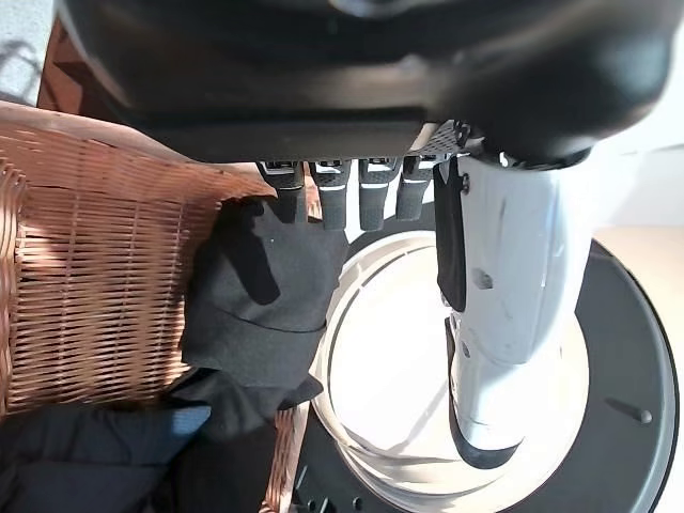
Query: What is the distance between the camera and the point at <317, 289>?
[a] 0.417 metres [b] 0.248 metres [c] 0.147 metres [d] 0.088 metres
Result: [b] 0.248 metres
Query: depth of the point at <217, 312>
[a] 0.127 metres [b] 0.243 metres
Result: [b] 0.243 metres
Query: Which is the closer of the two, the point at <656, 440> or the point at <117, 352>?
[a] the point at <117, 352> [b] the point at <656, 440>
Result: [b] the point at <656, 440>
Query: depth from camera for the point at <560, 479>
[a] 0.142 metres [b] 0.230 metres
Result: [b] 0.230 metres
Query: what depth is the point at <64, 96> at
[a] 0.369 metres [b] 0.219 metres
Result: [b] 0.219 metres
Query: Give me the depth of the point at <624, 447>.
[a] 0.022 metres [b] 0.103 metres [c] 0.220 metres [d] 0.048 metres
Result: [c] 0.220 metres
